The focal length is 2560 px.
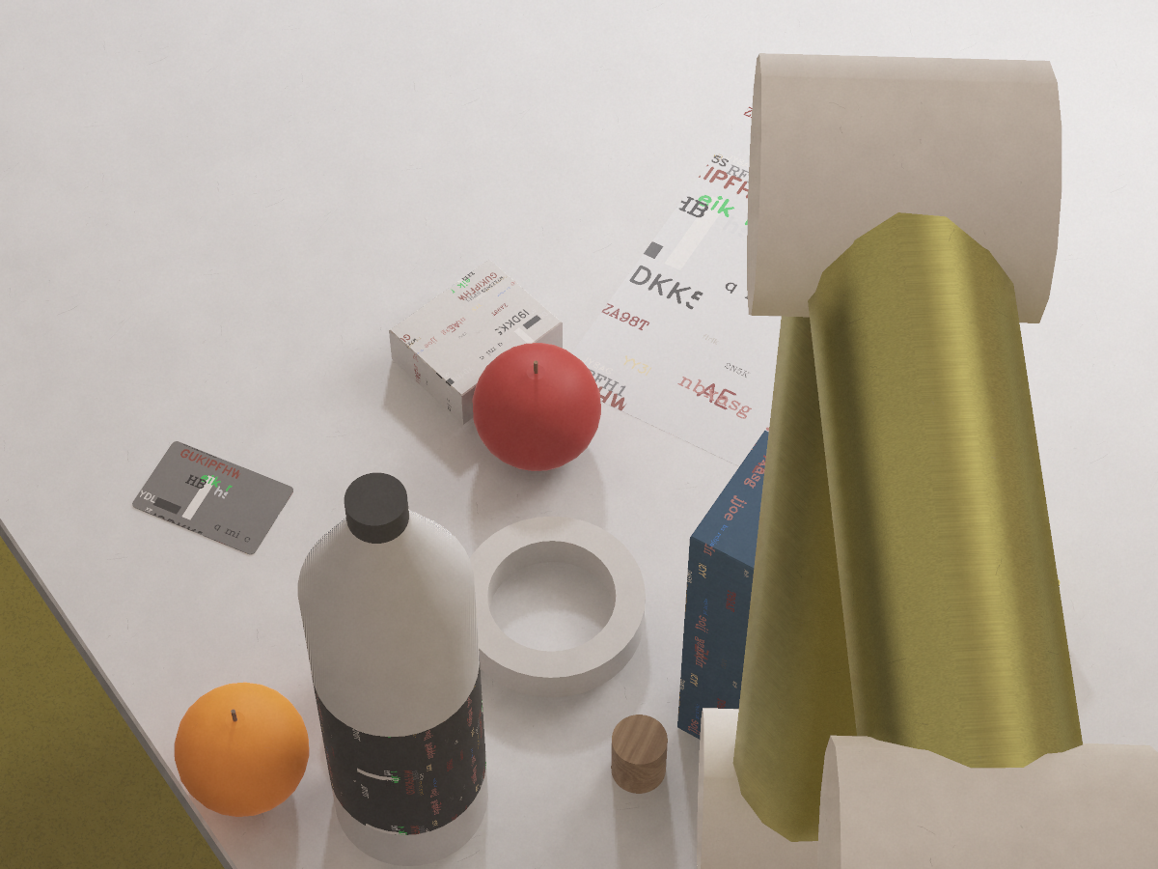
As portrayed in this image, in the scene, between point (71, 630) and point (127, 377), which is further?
point (127, 377)

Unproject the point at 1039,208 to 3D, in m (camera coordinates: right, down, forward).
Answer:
(0.147, -0.072, 0.820)

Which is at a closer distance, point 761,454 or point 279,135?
point 761,454

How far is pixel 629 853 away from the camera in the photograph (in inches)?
56.97

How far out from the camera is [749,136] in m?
1.749

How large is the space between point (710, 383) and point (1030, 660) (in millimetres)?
874

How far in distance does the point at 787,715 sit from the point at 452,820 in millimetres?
352

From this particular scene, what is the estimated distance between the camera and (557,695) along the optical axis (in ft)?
4.928

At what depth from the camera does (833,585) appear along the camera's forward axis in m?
1.014

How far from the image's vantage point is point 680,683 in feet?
4.748

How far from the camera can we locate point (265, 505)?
5.179 feet

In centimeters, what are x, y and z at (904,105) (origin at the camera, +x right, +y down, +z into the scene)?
(10.5, -10.6, 82.7)

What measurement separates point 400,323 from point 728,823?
516mm

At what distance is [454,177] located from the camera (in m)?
1.729

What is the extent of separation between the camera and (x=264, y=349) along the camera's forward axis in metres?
1.647

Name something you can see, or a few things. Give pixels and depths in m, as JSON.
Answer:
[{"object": "cylinder", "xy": [639, 753], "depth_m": 1.442}, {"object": "card", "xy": [213, 497], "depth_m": 1.582}]

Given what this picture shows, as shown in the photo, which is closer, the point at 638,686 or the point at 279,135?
the point at 638,686

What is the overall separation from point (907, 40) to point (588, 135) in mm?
241
